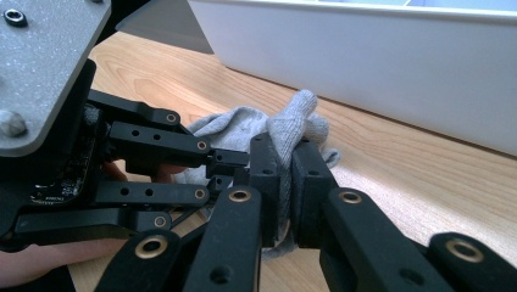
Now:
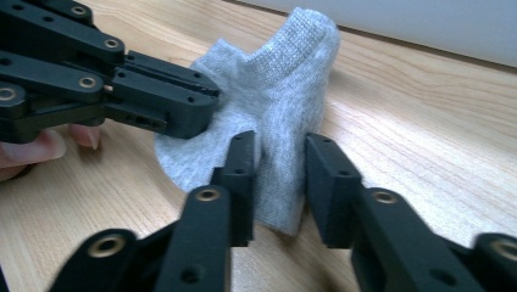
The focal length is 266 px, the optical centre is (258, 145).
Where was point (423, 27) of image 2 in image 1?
[364, 99]
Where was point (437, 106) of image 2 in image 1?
[373, 156]
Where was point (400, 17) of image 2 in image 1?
[349, 92]
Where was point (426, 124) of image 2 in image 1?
[363, 169]
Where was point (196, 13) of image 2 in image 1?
[212, 80]
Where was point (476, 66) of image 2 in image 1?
[403, 126]
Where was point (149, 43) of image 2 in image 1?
[175, 102]
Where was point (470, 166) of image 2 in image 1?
[388, 199]
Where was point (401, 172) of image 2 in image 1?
hidden
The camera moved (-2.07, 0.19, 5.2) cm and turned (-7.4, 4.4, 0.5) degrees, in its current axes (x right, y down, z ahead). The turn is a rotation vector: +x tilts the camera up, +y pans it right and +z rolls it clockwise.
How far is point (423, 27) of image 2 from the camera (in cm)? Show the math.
Match in image 1: (364, 99)
Lens distortion: small
With the camera's turn undone = (364, 99) rotated by (7.4, -4.4, -0.5) degrees = (343, 64)
Parallax in x = 343 - 423 = -80 px
Pixels from centre = 343 - 258 = 85 px
Depth = (focal length · move right - pixels from centre · move ahead) / parallax = (266 · (-2.07) - 85 · 5.2) / (-80) = (-550.62 - 442) / (-80) = -992.62 / (-80) = 12.4 cm
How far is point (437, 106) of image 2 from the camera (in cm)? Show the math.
Match in image 1: (373, 156)
Lens distortion: small
With the camera's turn undone = (373, 156) rotated by (7.4, -4.4, -0.5) degrees = (350, 121)
Parallax in x = 350 - 437 = -87 px
Pixels from centre = 350 - 258 = 92 px
Depth = (focal length · move right - pixels from centre · move ahead) / parallax = (266 · (-2.07) - 92 · 5.2) / (-87) = (-550.62 - 478.4) / (-87) = -1029.02 / (-87) = 11.8 cm
